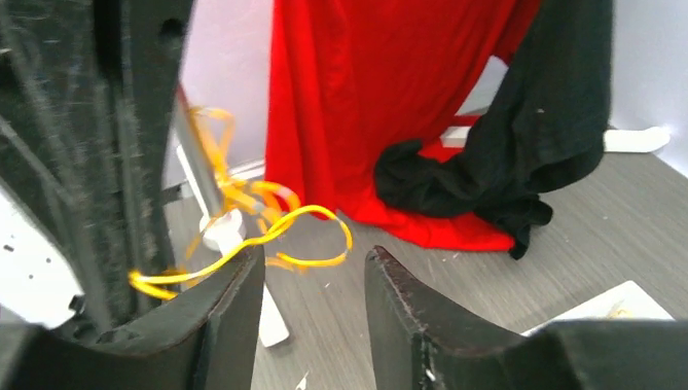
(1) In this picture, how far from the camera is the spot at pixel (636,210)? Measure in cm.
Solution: 61.2 cm
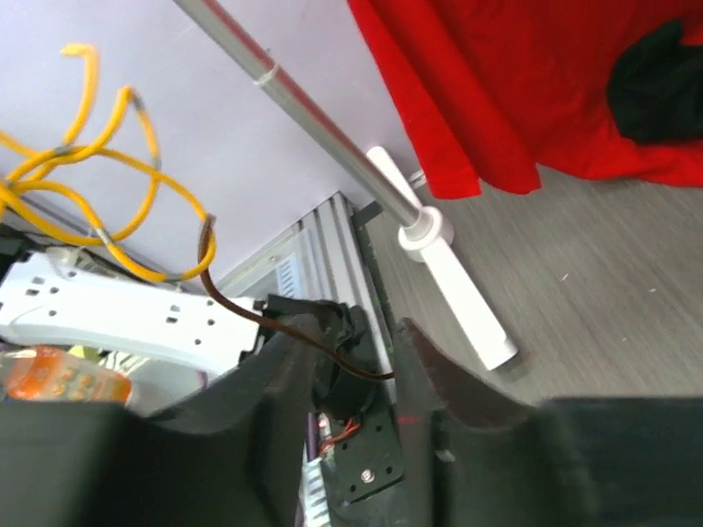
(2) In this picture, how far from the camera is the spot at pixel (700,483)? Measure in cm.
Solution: 3.0 cm
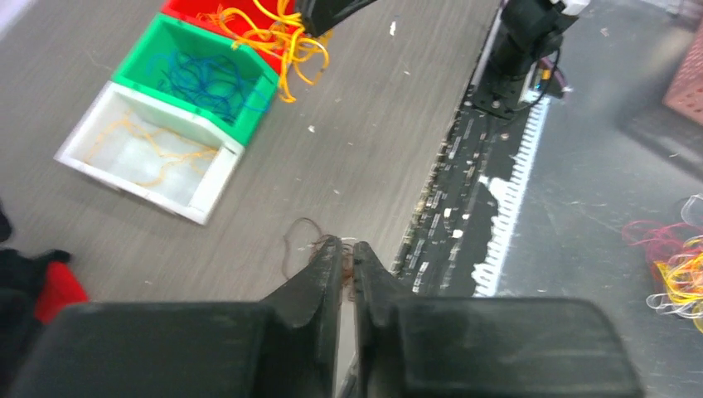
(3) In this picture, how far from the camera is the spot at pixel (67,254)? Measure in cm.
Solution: 46.2 cm
